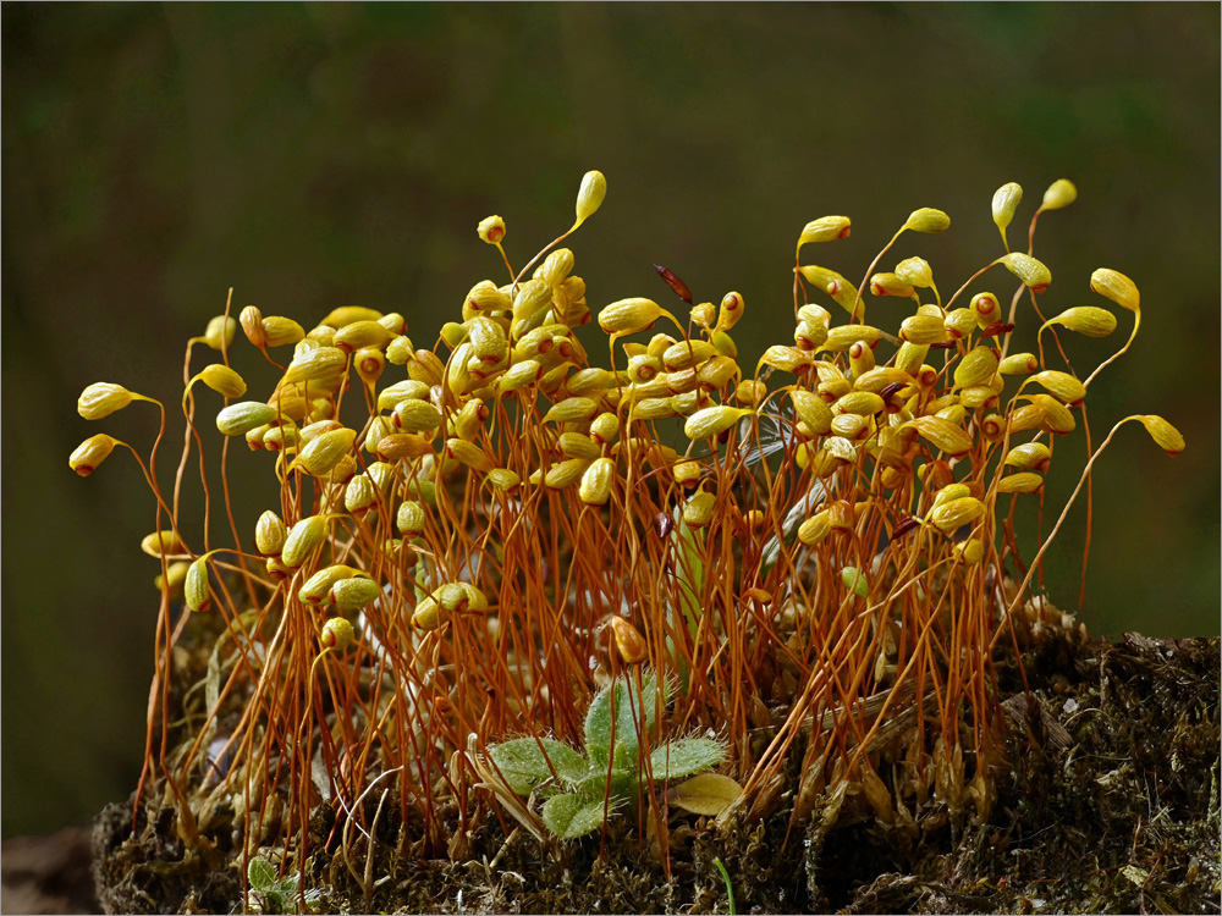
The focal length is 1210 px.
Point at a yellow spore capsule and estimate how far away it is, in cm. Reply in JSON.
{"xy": [1085, 320], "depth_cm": 4.7}
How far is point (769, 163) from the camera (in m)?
0.068
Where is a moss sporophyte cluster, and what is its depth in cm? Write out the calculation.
Position in the image: (617, 548)
Edges: (155, 643), (1173, 437)
Size in pixels = sqrt((1173 - 155)^2 + (643 - 437)^2) = 1039 px
Real size: about 4.4 cm
Depth = focal length * real size / size in pixels = 1210 * 4.4 / 1039 = 5.1 cm
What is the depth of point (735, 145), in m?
0.068
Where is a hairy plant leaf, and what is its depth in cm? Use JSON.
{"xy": [622, 721], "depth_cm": 5.0}
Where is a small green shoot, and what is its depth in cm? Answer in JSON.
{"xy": [601, 760], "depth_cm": 4.9}
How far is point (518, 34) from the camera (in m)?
0.067
